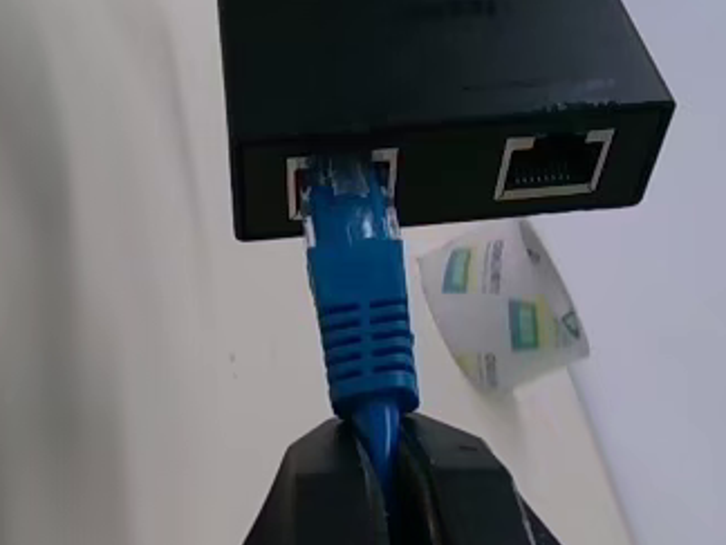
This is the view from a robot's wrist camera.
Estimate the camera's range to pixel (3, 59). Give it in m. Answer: 0.250 m
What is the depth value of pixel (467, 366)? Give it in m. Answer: 0.467 m
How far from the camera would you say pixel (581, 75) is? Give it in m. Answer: 0.122 m
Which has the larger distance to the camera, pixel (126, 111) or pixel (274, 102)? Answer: pixel (126, 111)
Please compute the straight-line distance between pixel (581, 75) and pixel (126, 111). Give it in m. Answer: 0.216 m
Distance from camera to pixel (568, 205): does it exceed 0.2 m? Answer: no
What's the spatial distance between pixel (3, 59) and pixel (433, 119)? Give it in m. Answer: 0.178 m
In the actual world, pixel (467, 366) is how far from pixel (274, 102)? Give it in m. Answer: 0.362 m
